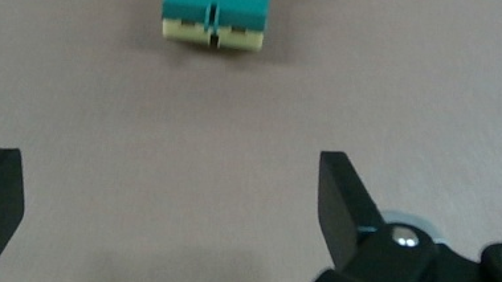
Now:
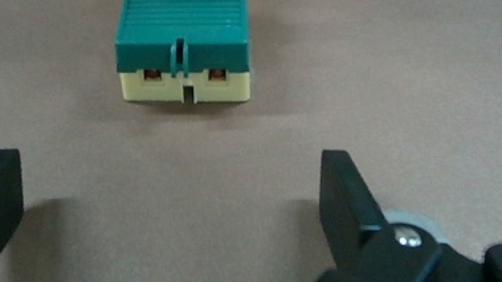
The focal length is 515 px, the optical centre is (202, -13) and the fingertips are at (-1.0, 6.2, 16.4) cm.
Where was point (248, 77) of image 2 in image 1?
[262, 34]
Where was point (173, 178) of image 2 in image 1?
[195, 104]
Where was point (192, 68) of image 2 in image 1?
[220, 24]
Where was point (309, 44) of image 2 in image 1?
[319, 5]
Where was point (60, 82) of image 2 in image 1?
[113, 14]
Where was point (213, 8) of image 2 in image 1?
out of view
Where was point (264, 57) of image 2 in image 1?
[277, 14]
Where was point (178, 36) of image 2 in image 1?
[212, 0]
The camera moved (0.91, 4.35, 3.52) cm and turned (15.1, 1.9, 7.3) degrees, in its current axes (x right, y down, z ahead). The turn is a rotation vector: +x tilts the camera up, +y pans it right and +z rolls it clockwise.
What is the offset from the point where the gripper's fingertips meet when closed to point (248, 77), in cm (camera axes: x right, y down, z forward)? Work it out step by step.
Match in image 1: (262, 34)
Lens distortion: small
With the camera's turn undone = (262, 34) rotated by (-15.1, -1.9, -7.3) degrees = (263, 169)
Disparity in y = 169 - 77 = 92 px
Pixels from centre = 169 - (-13) = 182 px
Depth = (focal length * move down - pixels from centre * move ahead) / disparity = (515 * 4.35 - 182 * 3.52) / 92 = (2240.25 - 640.64) / 92 = 1599.61 / 92 = 17.4 cm
Right of the camera = (x - centre x) * depth / focal length = (248 - 202) * 17.4 / 515 = 1.6 cm
Down from the camera = (y - centre y) * depth / focal length = (77 - (-13)) * 17.4 / 515 = 3.0 cm
Offset = (right, down, depth) - fingertips = (1.6, 3.0, 17.4) - (-1.0, 6.2, 16.4) = (2.6, -3.2, 1.0) cm
Between the fingers? no
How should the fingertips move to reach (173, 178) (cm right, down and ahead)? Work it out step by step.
Match in image 1: (195, 104)
Lens distortion: small
With the camera's turn undone = (195, 104) rotated by (-15.1, -1.9, -7.3) degrees = (202, 260)
Disparity in y = 260 - 178 = 82 px
Pixels from centre = 260 - (-13) = 273 px
Depth = (focal length * move down - pixels from centre * move ahead) / disparity = (515 * 4.35 - 273 * 3.52) / 82 = (2240.25 - 960.96) / 82 = 1279.29 / 82 = 15.6 cm
Right of the camera = (x - centre x) * depth / focal length = (173 - 202) * 15.6 / 515 = -0.9 cm
Down from the camera = (y - centre y) * depth / focal length = (178 - (-13)) * 15.6 / 515 = 5.8 cm
Offset = (right, down, depth) - fingertips = (-0.9, 5.8, 15.6) - (-1.0, 6.2, 16.4) = (0.1, -0.4, -0.8) cm
Between the fingers? yes
